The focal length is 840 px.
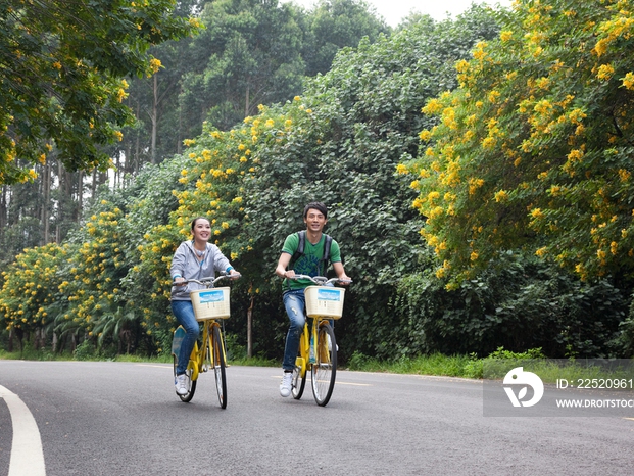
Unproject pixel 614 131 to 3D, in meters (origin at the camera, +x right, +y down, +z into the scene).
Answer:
(3.92, -1.41, 11.04)

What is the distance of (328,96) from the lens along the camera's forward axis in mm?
23561

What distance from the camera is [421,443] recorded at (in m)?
5.67

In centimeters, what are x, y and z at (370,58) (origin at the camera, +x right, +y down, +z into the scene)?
(152, -513, 2398)

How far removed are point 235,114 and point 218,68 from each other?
2867 millimetres

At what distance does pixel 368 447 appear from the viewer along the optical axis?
552 centimetres

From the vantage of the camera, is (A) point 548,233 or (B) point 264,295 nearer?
(A) point 548,233

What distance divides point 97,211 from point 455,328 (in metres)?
24.0

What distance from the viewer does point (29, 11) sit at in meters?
9.90

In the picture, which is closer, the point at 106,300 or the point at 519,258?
the point at 519,258

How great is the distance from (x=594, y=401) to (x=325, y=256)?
326 cm

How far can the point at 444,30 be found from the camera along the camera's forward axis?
23.4m

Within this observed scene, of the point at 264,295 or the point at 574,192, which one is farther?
the point at 264,295

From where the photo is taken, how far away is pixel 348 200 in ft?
68.6

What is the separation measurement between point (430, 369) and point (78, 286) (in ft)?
74.0

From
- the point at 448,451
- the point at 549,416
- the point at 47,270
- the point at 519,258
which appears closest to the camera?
the point at 448,451

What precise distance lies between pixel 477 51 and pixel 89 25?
5784 millimetres

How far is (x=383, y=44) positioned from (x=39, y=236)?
130 ft

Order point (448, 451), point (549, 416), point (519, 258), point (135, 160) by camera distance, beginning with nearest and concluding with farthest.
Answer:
point (448, 451)
point (549, 416)
point (519, 258)
point (135, 160)

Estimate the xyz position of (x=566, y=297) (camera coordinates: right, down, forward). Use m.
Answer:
(5.08, 1.22, 17.07)

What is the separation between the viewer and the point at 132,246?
28754mm

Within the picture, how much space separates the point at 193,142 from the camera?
962 inches

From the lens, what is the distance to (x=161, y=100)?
51.2 meters
